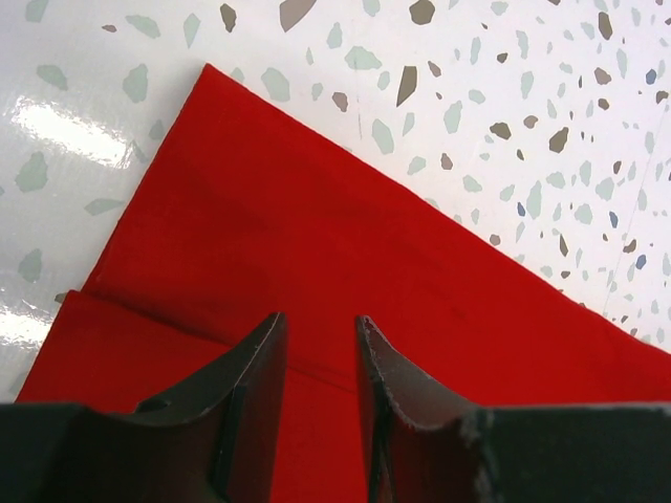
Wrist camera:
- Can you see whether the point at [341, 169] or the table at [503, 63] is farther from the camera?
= table at [503, 63]
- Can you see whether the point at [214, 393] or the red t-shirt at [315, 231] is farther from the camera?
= red t-shirt at [315, 231]
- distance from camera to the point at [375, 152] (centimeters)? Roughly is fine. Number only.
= 23
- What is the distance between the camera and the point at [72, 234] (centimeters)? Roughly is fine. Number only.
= 17
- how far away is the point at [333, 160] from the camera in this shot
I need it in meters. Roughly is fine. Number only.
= 0.22
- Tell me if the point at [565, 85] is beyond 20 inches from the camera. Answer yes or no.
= No
